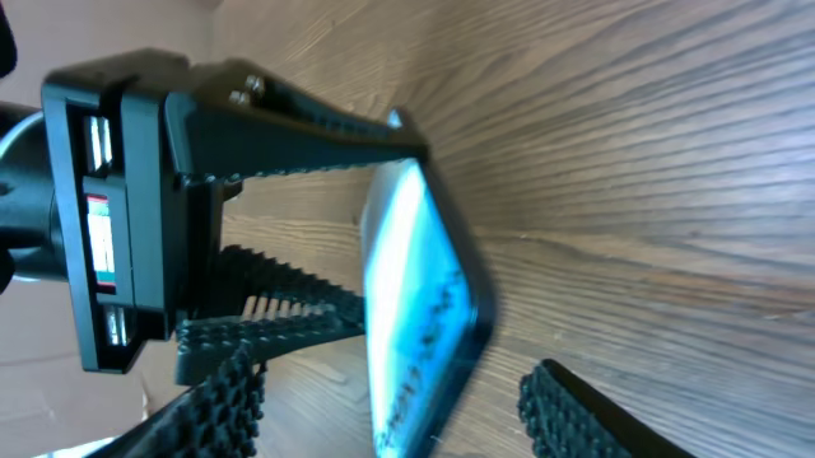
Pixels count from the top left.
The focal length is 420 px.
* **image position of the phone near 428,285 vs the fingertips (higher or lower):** higher
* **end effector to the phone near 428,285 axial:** 1.8 cm
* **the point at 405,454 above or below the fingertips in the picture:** below
